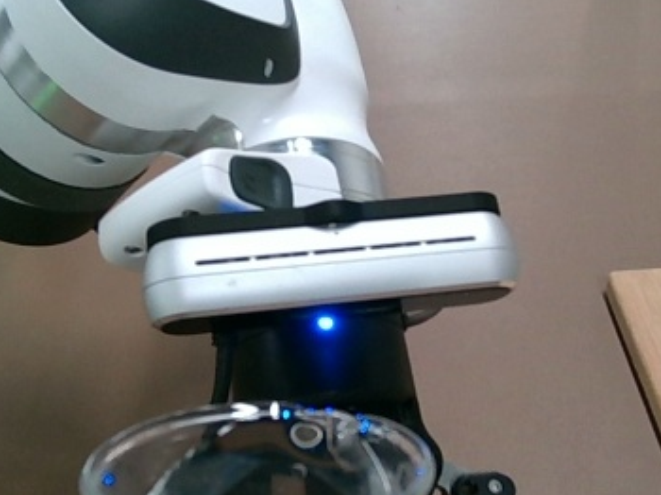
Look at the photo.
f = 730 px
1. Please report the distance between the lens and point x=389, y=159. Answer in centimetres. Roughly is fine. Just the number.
64
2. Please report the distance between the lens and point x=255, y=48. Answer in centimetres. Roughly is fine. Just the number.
26
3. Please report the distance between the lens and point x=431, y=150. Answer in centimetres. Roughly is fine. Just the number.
65
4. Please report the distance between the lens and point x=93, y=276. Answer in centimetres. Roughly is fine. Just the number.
55
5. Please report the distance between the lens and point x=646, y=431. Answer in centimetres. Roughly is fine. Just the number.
40
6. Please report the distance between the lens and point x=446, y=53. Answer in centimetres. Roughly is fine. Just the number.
80
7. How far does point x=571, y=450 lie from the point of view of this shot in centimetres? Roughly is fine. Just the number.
40
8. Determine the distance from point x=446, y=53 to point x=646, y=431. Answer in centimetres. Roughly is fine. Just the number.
51
